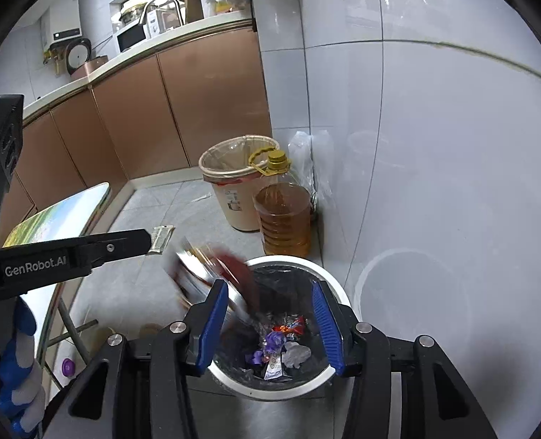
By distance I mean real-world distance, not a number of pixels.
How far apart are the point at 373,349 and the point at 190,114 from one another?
3.426 ft

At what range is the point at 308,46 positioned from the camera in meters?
0.478

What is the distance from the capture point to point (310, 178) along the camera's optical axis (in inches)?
28.40

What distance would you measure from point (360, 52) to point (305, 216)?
1.431 feet

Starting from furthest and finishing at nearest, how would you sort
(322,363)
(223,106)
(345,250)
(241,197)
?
(223,106) → (241,197) → (345,250) → (322,363)

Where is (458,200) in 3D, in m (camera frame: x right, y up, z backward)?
(0.095, 0.011, -0.080)

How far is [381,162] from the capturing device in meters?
0.180

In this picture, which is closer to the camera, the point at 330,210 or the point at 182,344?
the point at 182,344

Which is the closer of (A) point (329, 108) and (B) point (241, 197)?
(A) point (329, 108)

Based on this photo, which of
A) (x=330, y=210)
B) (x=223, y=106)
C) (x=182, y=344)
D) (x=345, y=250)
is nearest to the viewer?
(x=182, y=344)

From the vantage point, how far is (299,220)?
56.5 centimetres

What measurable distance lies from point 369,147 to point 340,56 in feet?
0.504

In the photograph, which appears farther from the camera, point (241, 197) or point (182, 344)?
point (241, 197)

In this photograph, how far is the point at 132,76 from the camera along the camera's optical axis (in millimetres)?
707

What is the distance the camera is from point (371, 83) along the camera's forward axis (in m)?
0.164

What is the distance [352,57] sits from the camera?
19.1 cm

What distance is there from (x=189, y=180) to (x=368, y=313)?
110.9 centimetres

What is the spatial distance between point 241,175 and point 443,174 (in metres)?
0.548

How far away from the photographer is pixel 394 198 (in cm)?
16.0

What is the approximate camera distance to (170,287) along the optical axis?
0.664 m

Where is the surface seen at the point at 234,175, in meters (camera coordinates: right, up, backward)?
(-0.099, 0.124, -0.601)

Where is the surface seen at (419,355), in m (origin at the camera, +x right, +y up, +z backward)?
(0.054, -0.049, -0.054)

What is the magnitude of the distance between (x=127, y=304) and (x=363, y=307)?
758 mm
